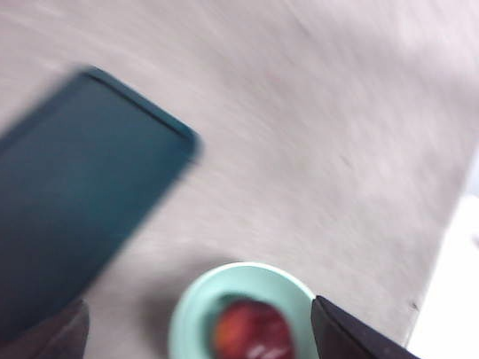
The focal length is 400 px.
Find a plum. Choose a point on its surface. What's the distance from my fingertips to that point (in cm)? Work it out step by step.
Where the fingertips would meet: at (205, 309), depth: about 12.3 cm
Plum: at (256, 339), depth: about 29.8 cm
Ahead = object depth - fingertip depth = 29.8 - 12.3 = 17.5 cm
Right of the fingertips: about 3.9 cm
Down from the fingertips: about 6.3 cm
Total distance = sqrt(ahead^2 + right^2 + down^2) = sqrt(17.5^2 + 3.9^2 + 6.3^2) = 19.0 cm
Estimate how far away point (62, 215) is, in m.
0.361
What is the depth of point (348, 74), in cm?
49.9
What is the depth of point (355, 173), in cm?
43.7
